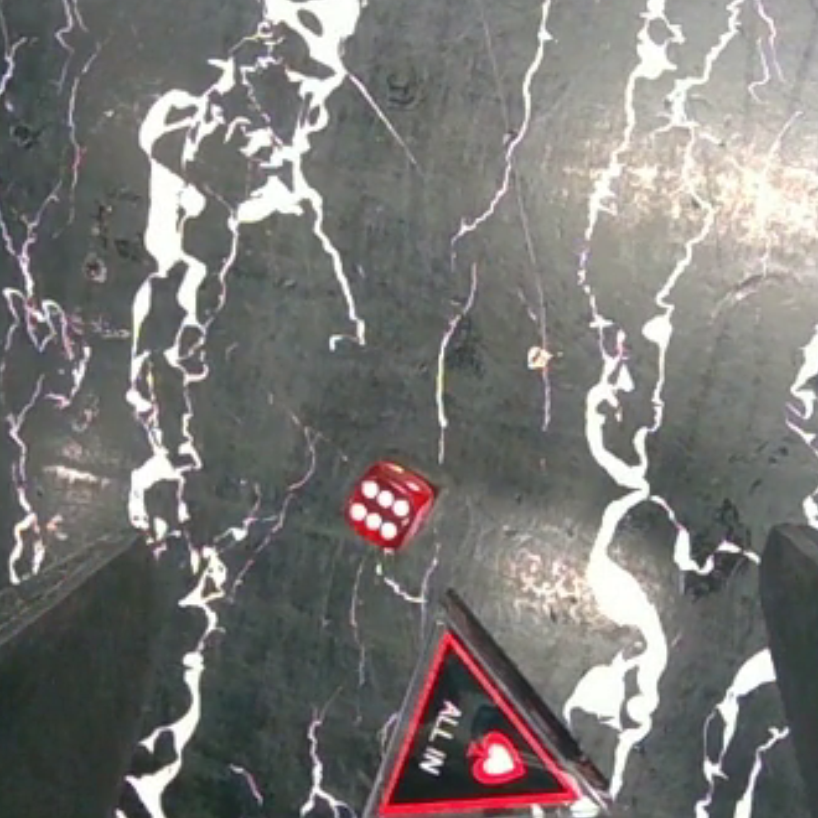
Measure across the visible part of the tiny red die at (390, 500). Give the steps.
Real size ≈ 2.1 cm
Edge pixels: (370, 542), (406, 469)
Apparent size = √((406 − 370)² + (542 − 469)²) = 81 px
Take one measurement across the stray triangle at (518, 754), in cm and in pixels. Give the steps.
Real size ≈ 5.6 cm
Edge pixels: (403, 711), (601, 785)
Apparent size = √((601 − 403)² + (785 − 711)²) = 211 px
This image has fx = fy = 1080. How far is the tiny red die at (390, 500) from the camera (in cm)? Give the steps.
Depth = focal length × real size / apparent size = 1080 × 2.1 / 81 = 28.0 cm
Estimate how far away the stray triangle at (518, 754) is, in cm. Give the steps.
Depth = focal length × real size / apparent size = 1080 × 5.6 / 211 = 28.7 cm
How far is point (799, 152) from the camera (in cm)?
26.9
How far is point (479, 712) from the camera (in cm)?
28.7
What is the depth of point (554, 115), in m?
0.282
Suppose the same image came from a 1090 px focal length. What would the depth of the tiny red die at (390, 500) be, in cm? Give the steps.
Depth = focal length × real size / apparent size = 1090 × 2.1 / 81 = 28.3 cm
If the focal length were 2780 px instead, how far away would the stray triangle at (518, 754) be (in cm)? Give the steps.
Depth = focal length × real size / apparent size = 2780 × 5.6 / 211 = 73.8 cm
